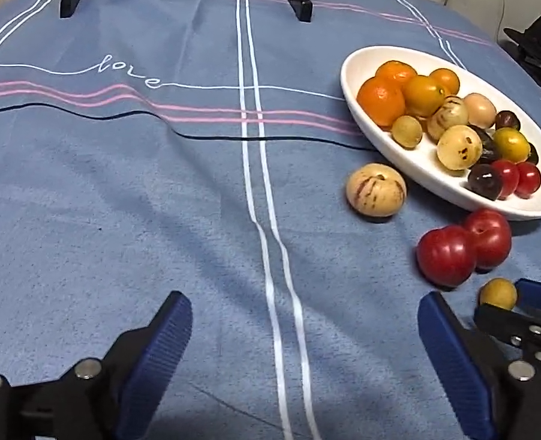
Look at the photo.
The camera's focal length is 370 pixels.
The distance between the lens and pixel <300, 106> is 309 millimetres.
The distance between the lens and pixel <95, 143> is 233 millimetres.
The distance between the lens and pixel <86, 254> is 190 millimetres.
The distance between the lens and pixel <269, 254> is 207 millimetres.
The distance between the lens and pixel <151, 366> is 87 millimetres.
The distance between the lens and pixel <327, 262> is 220 millimetres.
